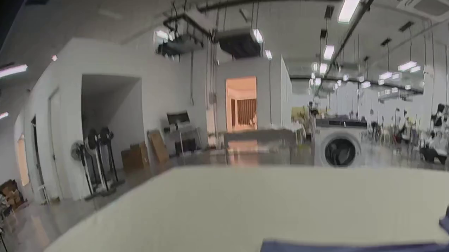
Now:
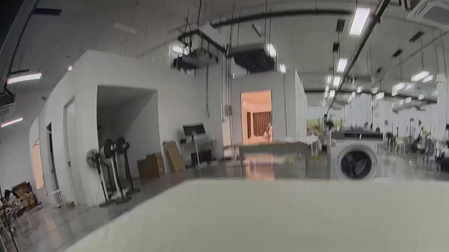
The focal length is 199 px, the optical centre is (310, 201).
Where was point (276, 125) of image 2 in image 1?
[261, 113]
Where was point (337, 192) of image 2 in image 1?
[321, 177]
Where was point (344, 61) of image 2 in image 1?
[331, 49]
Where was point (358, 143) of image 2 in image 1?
[343, 131]
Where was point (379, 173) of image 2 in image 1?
[363, 162]
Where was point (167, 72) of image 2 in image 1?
[151, 58]
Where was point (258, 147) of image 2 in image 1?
[243, 135]
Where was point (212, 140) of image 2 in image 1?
[196, 128]
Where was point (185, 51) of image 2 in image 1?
[171, 36]
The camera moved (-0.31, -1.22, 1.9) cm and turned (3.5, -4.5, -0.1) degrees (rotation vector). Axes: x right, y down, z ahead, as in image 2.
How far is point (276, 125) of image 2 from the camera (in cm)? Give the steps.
Match in image 1: (261, 113)
Lens distortion: too large to triangulate
Depth by eye: about 661.2 cm
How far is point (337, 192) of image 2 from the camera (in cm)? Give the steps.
Match in image 1: (321, 177)
Lens distortion: small
Without the rotation = (321, 177) rotated by (-3.5, 4.5, 0.1) degrees = (337, 189)
Disparity in y = 189 - 192 = -3 px, too small to triangulate
Depth by eye: about 86.0 cm
